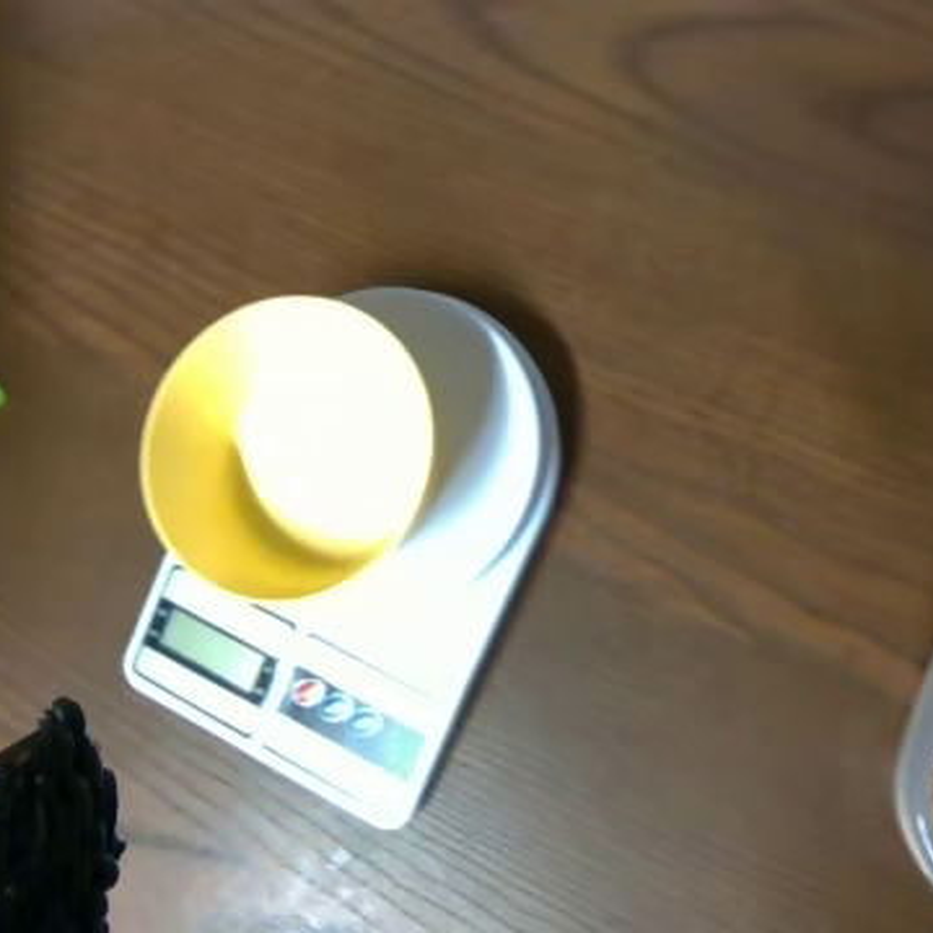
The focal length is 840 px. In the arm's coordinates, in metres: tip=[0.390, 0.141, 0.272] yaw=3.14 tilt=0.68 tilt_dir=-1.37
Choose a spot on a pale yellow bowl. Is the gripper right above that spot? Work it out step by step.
Pale yellow bowl: at (286, 444)
Where the gripper would land: (609, 692)
Offset right in the image ~ -0.133 m
Offset up in the image ~ 0.103 m
Image right, in the arm's axes = (cos(yaw), sin(yaw)) = (cos(3.14), sin(3.14)) = (-1.000, 0.002)
Image up, in the arm's axes = (-sin(yaw), cos(yaw)) = (-0.002, -1.000)
Move = offset right * image right + offset up * image up = -0.133 * (-1.000, 0.002) + 0.103 * (-0.002, -1.000) = (0.133, -0.103) m
Target = tip + move = (0.390, 0.141) + (0.133, -0.103) = (0.523, 0.038) m
Length of the move = sqrt(0.133**2 + (-0.103)**2) = 0.168 m
Lined up (within 0.02 m)? 0.168 >= 0.02, so no
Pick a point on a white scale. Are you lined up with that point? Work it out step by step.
White scale: at (327, 677)
Where the gripper would land: (609, 692)
Offset right in the image ~ -0.120 m
Offset up in the image ~ 0.005 m
Image right, in the arm's axes = (cos(yaw), sin(yaw)) = (cos(3.14), sin(3.14)) = (-1.000, 0.002)
Image up, in the arm's axes = (-sin(yaw), cos(yaw)) = (-0.002, -1.000)
Move = offset right * image right + offset up * image up = -0.120 * (-1.000, 0.002) + 0.005 * (-0.002, -1.000) = (0.120, -0.005) m
Target = tip + move = (0.390, 0.141) + (0.120, -0.005) = (0.510, 0.136) m
Length of the move = sqrt(0.120**2 + (-0.005)**2) = 0.120 m
Lined up (within 0.02 m)? 0.120 >= 0.02, so no
